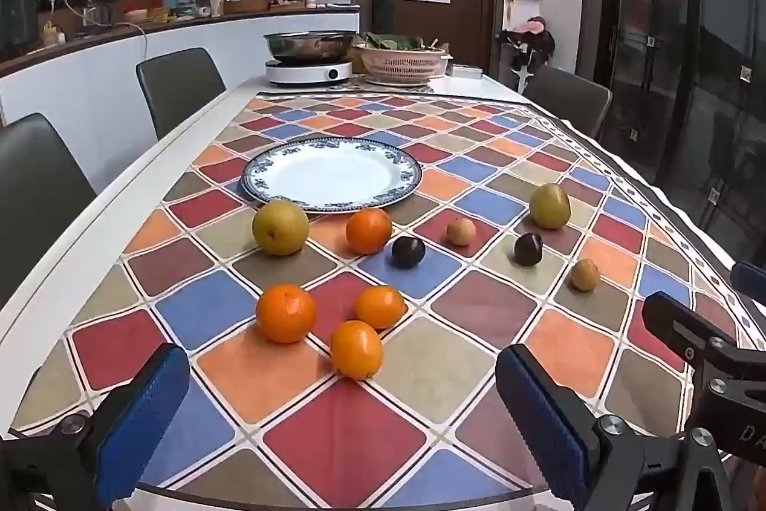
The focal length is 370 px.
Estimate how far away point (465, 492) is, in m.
0.15
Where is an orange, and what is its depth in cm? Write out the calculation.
Pixel: (284, 309)
Edges: (256, 313), (316, 313)
Apparent size = 316 - 256 = 60 px
Actual size ≈ 3.9 cm
Distance from the camera = focal length · actual size / apparent size = 370 · 3.9 / 60 = 24.1 cm
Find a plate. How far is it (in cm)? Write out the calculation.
Pixel: (331, 172)
Edges: (242, 174), (421, 174)
Apparent size = 421 - 242 = 179 px
Actual size ≈ 21.7 cm
Distance from the camera = focal length · actual size / apparent size = 370 · 21.7 / 179 = 44.9 cm
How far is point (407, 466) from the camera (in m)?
0.17
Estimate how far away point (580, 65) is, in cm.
160.2
